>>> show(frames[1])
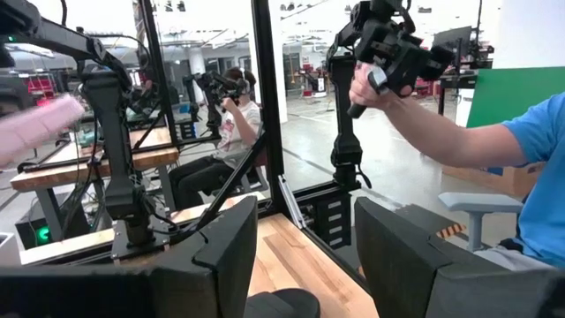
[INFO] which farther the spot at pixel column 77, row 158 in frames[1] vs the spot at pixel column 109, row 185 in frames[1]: The spot at pixel column 77, row 158 in frames[1].
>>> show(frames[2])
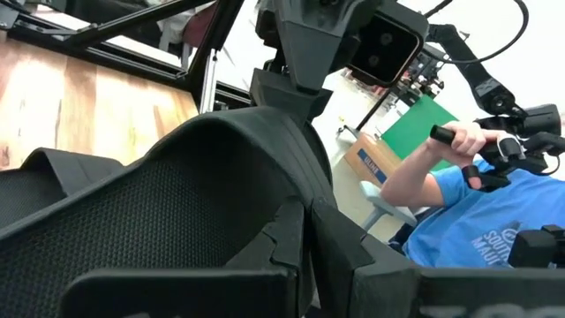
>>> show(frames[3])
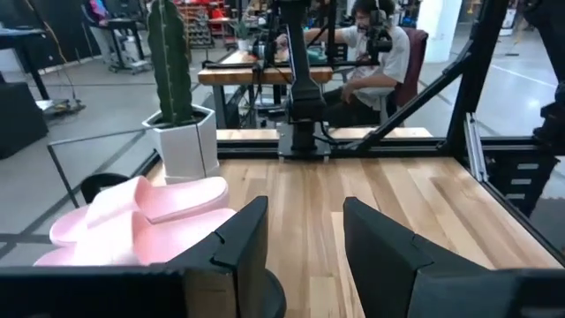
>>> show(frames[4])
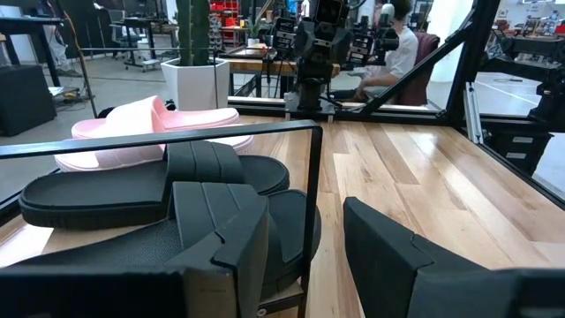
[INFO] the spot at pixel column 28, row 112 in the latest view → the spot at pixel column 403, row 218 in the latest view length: 3.61 m.
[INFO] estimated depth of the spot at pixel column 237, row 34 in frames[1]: 5.22 m.
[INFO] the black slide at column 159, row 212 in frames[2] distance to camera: 0.11 m.
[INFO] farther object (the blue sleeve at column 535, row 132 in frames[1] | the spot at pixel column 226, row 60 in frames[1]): The spot at pixel column 226, row 60 in frames[1].
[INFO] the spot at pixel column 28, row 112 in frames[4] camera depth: 2.76 m.
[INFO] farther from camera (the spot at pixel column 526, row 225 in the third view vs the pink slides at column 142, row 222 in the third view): The spot at pixel column 526, row 225 in the third view.
